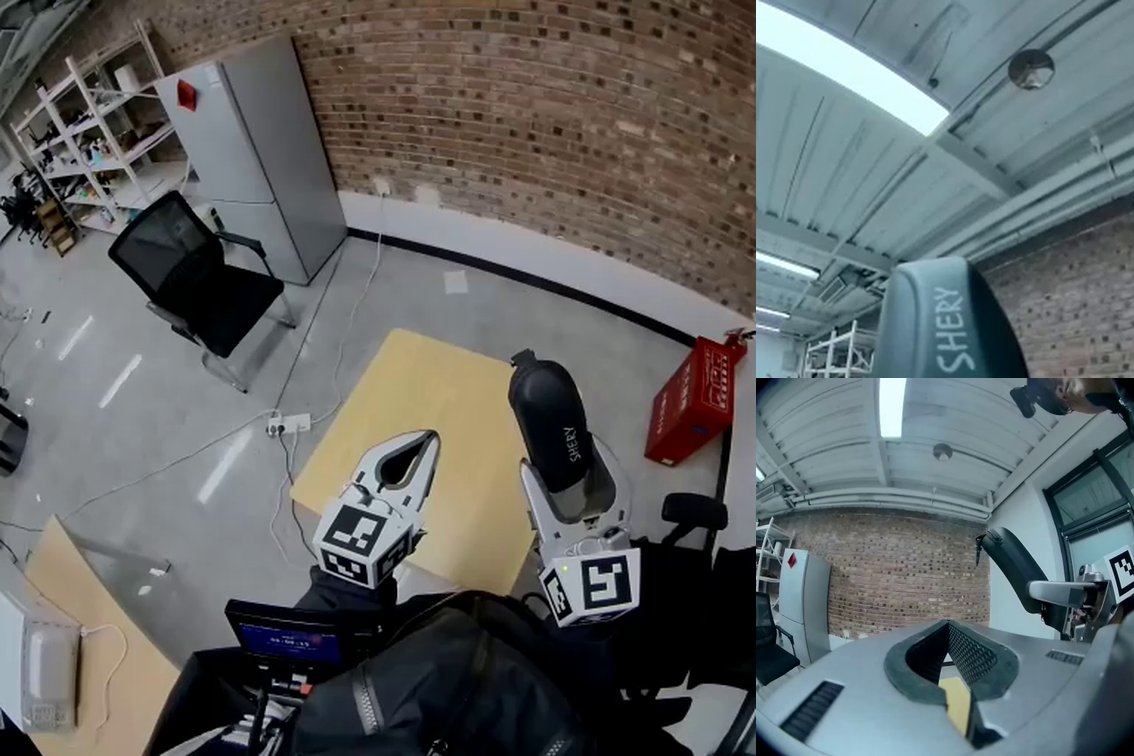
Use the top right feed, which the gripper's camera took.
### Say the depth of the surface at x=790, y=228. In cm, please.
About 268.8 centimetres.

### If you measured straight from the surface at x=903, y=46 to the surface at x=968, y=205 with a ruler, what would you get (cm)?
About 141.1 centimetres.

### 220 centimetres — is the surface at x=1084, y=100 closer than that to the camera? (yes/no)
Yes.

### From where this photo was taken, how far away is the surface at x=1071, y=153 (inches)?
About 75.4 inches.

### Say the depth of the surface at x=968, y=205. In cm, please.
About 246.0 centimetres.

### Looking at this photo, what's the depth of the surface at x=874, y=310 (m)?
About 3.670 metres.

